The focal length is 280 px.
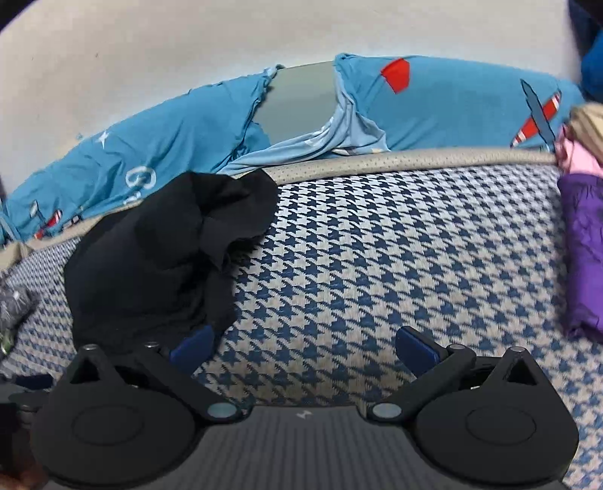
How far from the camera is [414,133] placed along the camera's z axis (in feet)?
1.30

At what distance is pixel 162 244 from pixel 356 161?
0.994 feet

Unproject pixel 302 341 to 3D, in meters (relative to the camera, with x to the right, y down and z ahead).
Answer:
(-0.001, 0.071, 0.241)

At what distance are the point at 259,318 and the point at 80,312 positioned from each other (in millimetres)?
193

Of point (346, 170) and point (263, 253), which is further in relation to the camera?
point (346, 170)

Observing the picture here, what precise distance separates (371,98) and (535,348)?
0.40m

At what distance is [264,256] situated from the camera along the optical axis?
318mm

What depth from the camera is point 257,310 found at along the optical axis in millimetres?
272

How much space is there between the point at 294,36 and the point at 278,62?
5.8cm

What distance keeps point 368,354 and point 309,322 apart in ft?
0.20

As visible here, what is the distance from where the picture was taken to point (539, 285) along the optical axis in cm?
21.3

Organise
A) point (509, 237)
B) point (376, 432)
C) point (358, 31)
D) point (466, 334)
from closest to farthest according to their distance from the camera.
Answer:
point (376, 432) < point (466, 334) < point (509, 237) < point (358, 31)

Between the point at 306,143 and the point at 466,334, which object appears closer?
the point at 466,334

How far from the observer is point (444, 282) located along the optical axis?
0.25m

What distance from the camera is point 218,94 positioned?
0.39 meters

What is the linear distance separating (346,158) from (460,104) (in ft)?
0.76

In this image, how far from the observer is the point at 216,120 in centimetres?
40.1

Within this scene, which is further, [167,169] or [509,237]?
[167,169]

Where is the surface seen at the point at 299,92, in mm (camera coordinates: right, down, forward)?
(-6, -264, 383)

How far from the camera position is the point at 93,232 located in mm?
263

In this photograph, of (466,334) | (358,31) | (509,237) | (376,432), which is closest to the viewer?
(376,432)

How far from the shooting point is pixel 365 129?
392 millimetres

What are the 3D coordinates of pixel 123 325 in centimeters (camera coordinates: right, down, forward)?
(-17.3, 6.1, 22.4)
